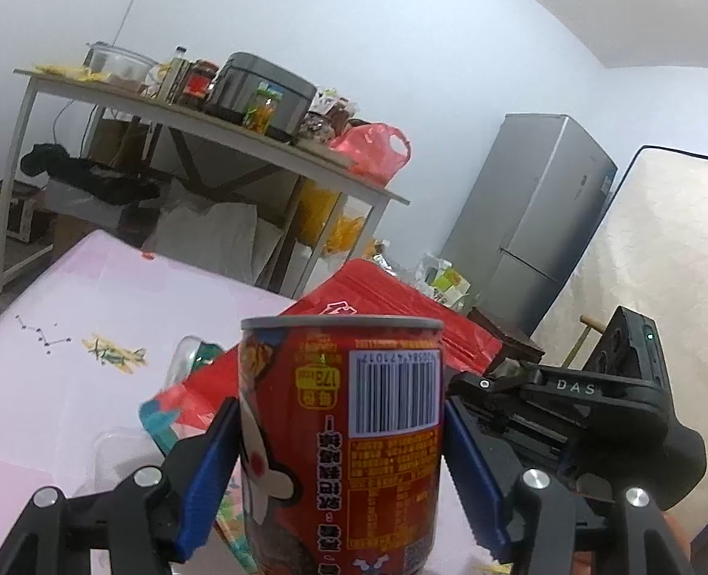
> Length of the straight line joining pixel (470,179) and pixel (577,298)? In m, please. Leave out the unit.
1.03
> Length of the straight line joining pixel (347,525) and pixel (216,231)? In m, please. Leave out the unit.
1.42
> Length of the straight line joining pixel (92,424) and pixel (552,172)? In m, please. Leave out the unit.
2.12
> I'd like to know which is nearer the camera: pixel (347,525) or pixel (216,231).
pixel (347,525)
